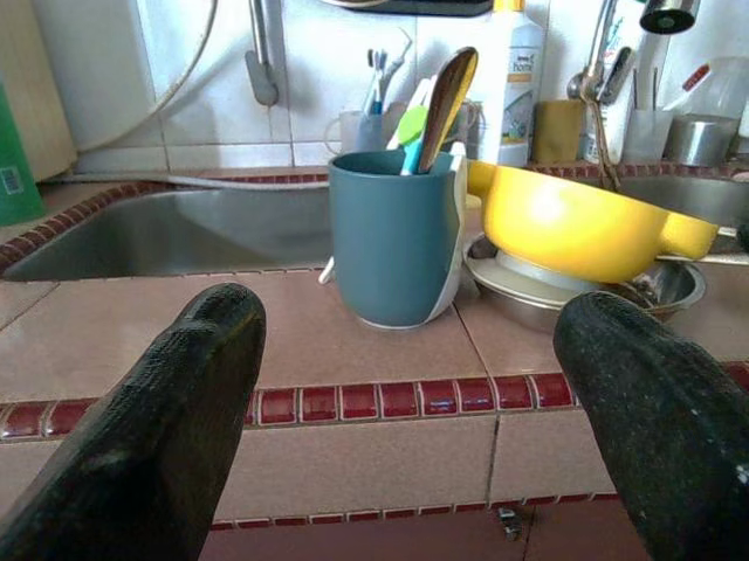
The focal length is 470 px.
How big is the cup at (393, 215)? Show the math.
Real size ≈ 12.0 cm
Edge pixels: (393, 149), (393, 329)
Size in the image = 329 − 149 = 180 px
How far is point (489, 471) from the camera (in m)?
0.255
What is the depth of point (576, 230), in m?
0.251
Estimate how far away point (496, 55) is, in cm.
62.4
